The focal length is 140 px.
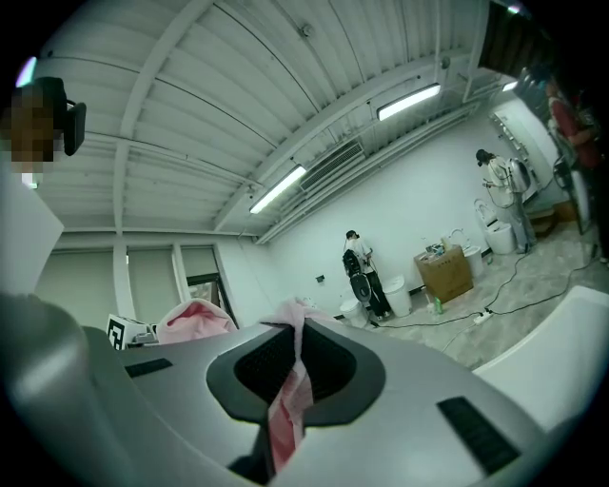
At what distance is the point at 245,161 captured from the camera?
1.746 metres

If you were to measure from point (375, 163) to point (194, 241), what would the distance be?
3.746 meters

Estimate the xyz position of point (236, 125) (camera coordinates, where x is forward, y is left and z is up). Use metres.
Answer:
(1.219, 0.710, 1.367)

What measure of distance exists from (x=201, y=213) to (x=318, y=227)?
243.9 centimetres

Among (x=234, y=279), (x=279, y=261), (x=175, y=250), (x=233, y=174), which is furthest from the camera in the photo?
(x=279, y=261)

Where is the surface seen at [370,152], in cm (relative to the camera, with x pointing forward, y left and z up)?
(252.5, -148.0, 202.5)

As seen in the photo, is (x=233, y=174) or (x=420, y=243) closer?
(x=233, y=174)

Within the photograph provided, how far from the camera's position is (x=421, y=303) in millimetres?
1816

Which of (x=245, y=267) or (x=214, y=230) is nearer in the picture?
(x=214, y=230)

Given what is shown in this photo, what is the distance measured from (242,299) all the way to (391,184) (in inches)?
148.91

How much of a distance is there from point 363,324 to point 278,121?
3.252 m

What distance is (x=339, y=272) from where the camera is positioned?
3042 millimetres

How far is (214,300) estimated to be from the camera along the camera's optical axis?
99.01 inches

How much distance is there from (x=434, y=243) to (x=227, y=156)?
362.8 centimetres

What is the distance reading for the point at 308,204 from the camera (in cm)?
291.4

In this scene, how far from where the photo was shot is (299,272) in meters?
3.547

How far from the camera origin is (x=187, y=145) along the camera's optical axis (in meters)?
1.134

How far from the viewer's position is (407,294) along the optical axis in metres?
1.857

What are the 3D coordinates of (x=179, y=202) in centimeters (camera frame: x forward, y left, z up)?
(178.2, 188.4, 72.0)

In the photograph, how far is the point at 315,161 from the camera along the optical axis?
214.5 centimetres

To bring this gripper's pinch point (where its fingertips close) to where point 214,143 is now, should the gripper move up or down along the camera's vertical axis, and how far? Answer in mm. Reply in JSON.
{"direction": "up", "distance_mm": 1276}

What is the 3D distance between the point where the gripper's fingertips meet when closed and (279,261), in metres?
3.803

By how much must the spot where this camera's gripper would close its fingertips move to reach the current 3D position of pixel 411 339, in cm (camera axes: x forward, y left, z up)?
(113.7, -128.8, -99.6)

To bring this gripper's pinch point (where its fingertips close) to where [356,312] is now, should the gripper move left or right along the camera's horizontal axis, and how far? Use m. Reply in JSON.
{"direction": "right", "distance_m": 0.937}

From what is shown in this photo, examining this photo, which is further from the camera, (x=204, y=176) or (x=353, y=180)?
(x=353, y=180)

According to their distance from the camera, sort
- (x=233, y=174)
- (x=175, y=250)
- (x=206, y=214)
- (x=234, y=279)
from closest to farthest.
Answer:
(x=233, y=174)
(x=175, y=250)
(x=206, y=214)
(x=234, y=279)

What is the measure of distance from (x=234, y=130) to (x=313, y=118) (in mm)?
980
